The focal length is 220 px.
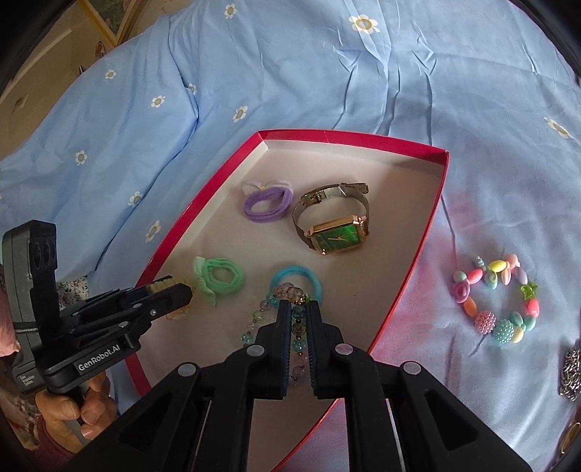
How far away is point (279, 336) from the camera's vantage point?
0.280 feet

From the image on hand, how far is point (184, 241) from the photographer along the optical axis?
22.0cm

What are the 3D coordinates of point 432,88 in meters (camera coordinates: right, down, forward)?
(0.190, -0.223, 0.203)

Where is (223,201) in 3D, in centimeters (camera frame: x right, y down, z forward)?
(-8.0, -5.4, 23.8)

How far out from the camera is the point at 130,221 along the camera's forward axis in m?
0.437

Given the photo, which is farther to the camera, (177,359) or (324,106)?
(324,106)

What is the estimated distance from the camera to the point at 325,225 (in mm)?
137

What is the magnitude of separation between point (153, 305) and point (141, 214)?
15.74 inches

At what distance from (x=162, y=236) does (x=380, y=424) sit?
35.9 centimetres

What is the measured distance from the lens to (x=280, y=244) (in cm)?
17.5

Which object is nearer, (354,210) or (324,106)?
(354,210)

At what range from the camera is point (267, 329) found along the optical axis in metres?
0.090

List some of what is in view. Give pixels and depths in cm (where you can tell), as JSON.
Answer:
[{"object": "pastel bead bracelet", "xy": [498, 301]}, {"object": "blue hair tie", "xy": [296, 279]}, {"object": "clear glass bead bracelet", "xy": [286, 294]}, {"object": "bedspread", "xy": [326, 73], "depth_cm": 29.1}, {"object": "gold watch", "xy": [335, 221], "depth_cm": 13.6}, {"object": "green hair tie", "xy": [219, 277]}]

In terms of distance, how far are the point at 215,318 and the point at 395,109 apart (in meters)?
0.316

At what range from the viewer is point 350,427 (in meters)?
0.044

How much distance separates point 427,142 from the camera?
181 millimetres

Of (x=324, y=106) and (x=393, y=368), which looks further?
(x=324, y=106)

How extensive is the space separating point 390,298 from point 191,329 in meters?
0.156
